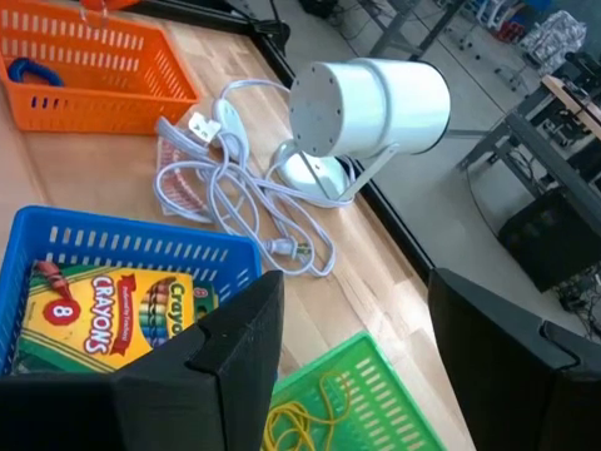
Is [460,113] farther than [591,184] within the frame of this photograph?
Yes

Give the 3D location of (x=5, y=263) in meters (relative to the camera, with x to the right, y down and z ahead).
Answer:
(-0.154, 0.020, 0.224)

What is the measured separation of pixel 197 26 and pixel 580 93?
8.959ft

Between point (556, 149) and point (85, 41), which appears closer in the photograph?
point (85, 41)

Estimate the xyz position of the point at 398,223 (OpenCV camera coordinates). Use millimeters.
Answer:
(126, -2, 516)

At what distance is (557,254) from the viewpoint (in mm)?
2353

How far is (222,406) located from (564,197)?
2751 millimetres

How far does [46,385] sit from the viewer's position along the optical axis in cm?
3.7

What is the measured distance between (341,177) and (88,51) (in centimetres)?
29.9

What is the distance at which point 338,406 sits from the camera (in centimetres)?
33.1

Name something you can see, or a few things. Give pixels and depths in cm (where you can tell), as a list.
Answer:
- yellow-green crayon box (98, 312): 25.3 cm
- small blue rubber band (34, 72)

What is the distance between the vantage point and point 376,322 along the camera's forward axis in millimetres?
415

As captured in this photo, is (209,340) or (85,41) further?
(85,41)

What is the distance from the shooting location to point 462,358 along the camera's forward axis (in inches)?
3.35

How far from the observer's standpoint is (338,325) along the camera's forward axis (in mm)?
388

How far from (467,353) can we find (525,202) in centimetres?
363.3

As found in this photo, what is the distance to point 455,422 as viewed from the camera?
38.8 centimetres

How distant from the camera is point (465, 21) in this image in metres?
5.224
